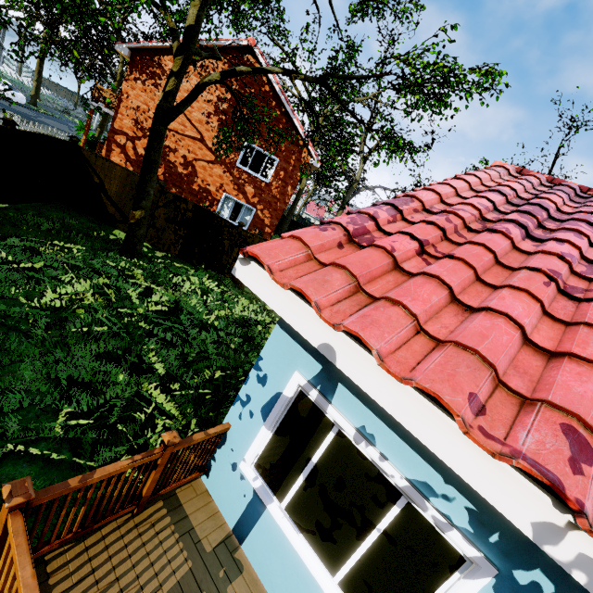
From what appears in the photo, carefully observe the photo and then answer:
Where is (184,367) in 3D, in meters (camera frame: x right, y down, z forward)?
(-2.67, 1.70, 7.10)

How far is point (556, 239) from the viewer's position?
11.0 ft

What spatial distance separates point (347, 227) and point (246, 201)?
15286 mm

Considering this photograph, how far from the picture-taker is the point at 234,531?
3385 millimetres

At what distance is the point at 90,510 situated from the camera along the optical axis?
2607 mm

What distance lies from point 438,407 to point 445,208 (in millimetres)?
3062

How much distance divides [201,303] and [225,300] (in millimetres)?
1873

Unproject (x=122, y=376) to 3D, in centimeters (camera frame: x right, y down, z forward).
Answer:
(-323, 149, 551)

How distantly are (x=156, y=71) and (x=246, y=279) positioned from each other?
58.3 ft

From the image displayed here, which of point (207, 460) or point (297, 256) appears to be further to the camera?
point (207, 460)

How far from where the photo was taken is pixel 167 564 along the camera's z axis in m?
2.87

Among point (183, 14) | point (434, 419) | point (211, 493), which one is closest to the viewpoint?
point (434, 419)

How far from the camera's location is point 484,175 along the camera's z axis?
5.01 meters

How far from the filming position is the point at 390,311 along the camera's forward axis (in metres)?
2.10

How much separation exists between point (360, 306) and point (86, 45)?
332 inches

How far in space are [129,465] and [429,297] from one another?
2900 millimetres

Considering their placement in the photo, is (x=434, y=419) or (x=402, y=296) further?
(x=402, y=296)

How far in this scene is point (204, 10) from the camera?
831 centimetres

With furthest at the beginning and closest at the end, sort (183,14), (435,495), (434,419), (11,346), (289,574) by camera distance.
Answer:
(183,14) > (11,346) > (289,574) > (435,495) > (434,419)

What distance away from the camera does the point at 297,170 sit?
16734 millimetres

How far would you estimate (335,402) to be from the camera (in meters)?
2.75

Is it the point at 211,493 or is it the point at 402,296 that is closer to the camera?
the point at 402,296

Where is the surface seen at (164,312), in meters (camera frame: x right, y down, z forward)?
(-3.88, 0.48, 8.71)
